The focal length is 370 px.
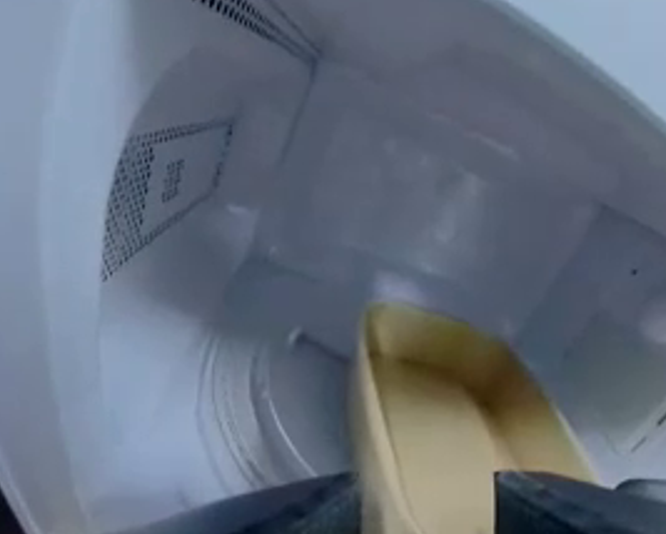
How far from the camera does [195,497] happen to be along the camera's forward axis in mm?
144

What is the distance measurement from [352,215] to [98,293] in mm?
271

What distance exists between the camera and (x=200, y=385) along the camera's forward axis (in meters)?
0.20

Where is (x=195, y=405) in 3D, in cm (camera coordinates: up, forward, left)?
(-6.9, 18.7, 7.2)

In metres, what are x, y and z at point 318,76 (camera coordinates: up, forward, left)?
(0.148, 0.283, 0.016)

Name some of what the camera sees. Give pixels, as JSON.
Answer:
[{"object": "tan food container", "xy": [455, 405]}]

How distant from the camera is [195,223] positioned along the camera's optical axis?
24.1 cm

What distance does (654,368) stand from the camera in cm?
19.1

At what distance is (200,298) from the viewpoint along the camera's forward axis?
0.25 meters

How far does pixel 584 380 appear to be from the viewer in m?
0.25

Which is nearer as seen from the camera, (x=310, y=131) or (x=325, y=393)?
(x=325, y=393)

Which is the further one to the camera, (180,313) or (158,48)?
(180,313)

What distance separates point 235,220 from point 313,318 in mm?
97

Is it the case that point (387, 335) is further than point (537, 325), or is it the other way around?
point (537, 325)

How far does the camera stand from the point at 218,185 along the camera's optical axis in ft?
0.87

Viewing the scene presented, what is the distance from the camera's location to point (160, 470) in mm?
146

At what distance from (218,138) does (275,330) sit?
0.13 meters

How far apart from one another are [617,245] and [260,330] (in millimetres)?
298
